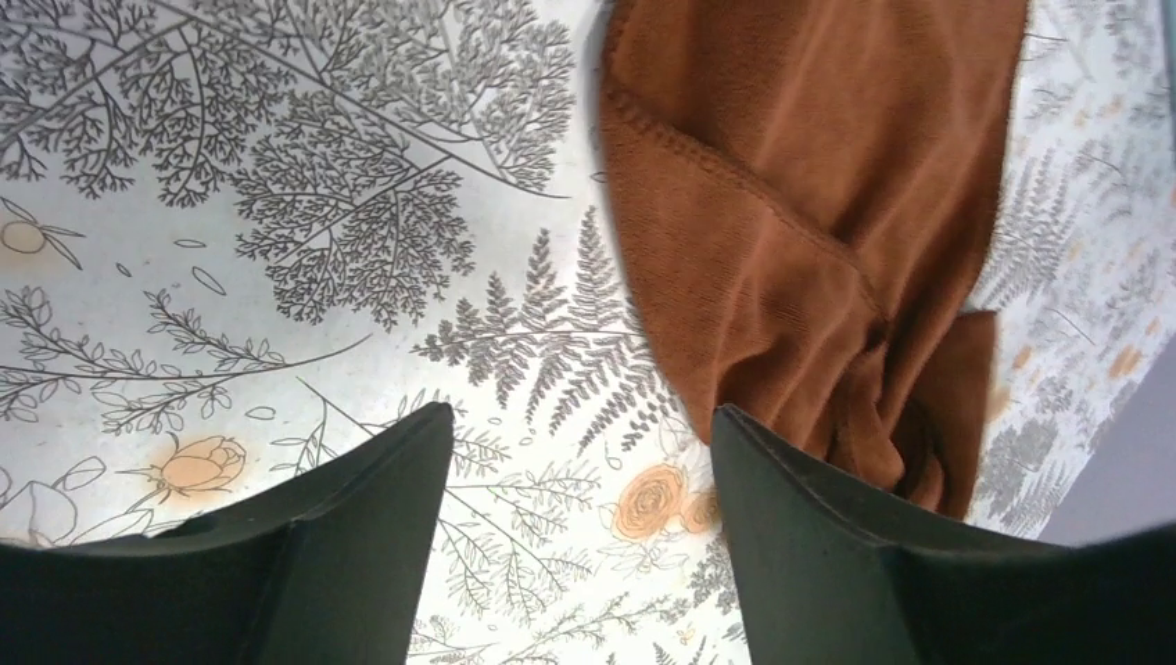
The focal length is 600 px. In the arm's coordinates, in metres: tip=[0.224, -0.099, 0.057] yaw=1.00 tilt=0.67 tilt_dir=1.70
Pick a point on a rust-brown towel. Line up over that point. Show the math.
Rust-brown towel: at (806, 114)
Spot straight below the gripper: (497, 337)
Gap right in the image ~ 0.123 m
Gap up in the image ~ 0.061 m
Image right, in the arm's axes = (cos(yaw), sin(yaw)) = (cos(1.00), sin(1.00)) = (0.540, 0.841)
Image up, in the arm's axes = (-sin(yaw), cos(yaw)) = (-0.841, 0.540)
Move = gap right * image right + gap up * image up = 0.123 * (0.540, 0.841) + 0.061 * (-0.841, 0.540) = (0.015, 0.136) m
Target = tip + move = (0.224, -0.099) + (0.015, 0.136) = (0.239, 0.037) m
Length of the move = sqrt(0.015**2 + 0.136**2) = 0.137 m
Lined up before the move (within 0.02 m)? 0.137 >= 0.02, so no
